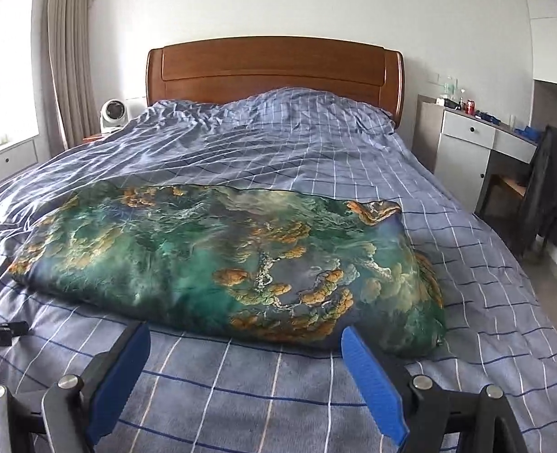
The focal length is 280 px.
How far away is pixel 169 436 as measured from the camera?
154mm

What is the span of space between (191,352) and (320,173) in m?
0.606

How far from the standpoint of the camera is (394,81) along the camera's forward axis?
159.2cm

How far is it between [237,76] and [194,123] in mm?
552

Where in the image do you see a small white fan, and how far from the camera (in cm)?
(112,115), 183.5 cm

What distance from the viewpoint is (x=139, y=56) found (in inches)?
69.26

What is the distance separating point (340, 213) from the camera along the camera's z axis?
0.410 meters

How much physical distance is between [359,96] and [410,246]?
164.4 centimetres

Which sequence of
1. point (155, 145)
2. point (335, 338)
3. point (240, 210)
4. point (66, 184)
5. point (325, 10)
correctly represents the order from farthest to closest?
1. point (325, 10)
2. point (155, 145)
3. point (66, 184)
4. point (240, 210)
5. point (335, 338)

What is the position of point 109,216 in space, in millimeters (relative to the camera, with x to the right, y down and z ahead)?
(-243, -18, 353)

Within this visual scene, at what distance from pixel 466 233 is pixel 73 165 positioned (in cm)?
112.9

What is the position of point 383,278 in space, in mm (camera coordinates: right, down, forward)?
(109, 51, 273)

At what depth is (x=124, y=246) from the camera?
288mm

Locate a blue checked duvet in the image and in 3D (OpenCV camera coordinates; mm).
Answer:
[296,423], at (18, 151, 179)

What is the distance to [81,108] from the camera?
6.024 feet

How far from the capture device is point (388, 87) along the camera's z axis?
161.5 cm

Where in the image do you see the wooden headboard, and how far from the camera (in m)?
(273,67), 1.648 m

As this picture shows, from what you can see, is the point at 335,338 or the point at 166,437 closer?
the point at 166,437

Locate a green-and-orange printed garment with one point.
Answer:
[232, 258]

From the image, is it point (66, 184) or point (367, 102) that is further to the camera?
point (367, 102)

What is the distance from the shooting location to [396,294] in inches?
10.14
